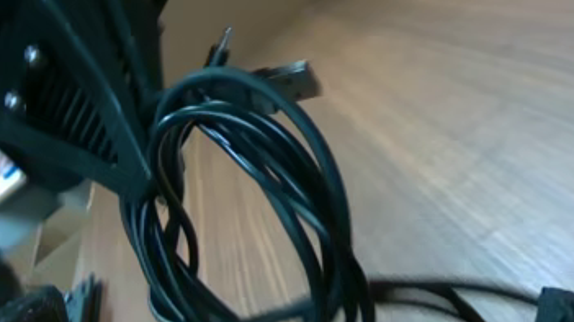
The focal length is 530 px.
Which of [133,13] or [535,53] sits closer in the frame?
[133,13]

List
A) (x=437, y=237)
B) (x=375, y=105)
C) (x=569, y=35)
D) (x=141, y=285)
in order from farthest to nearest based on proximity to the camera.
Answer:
(x=141, y=285)
(x=375, y=105)
(x=569, y=35)
(x=437, y=237)

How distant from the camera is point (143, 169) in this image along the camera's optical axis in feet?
0.55

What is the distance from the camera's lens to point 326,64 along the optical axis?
2.384 feet

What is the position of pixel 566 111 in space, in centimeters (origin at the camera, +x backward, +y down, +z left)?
(-38.2, -3.6, -20.8)

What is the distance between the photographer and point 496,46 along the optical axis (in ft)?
1.63

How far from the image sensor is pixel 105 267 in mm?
693

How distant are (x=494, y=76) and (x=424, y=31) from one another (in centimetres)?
16.9

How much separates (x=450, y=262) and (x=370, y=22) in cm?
46.6

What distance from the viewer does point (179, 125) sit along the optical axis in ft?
0.52

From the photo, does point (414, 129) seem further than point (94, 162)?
Yes

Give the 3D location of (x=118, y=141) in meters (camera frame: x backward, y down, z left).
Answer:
(-0.173, -0.007, 0.054)

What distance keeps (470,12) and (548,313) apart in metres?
0.55

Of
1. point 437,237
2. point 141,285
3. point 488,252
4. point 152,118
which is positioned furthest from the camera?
point 141,285

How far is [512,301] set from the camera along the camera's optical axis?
1.004 feet

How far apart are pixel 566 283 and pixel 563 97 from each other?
164 millimetres

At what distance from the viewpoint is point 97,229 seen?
2.650ft

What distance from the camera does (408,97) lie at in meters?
0.53

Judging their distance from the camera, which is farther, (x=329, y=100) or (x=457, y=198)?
(x=329, y=100)

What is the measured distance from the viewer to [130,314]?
569 mm

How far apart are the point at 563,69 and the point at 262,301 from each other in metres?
0.31

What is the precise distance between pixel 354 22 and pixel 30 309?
0.74m

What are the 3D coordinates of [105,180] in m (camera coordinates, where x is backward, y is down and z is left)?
(-0.178, 0.006, 0.060)
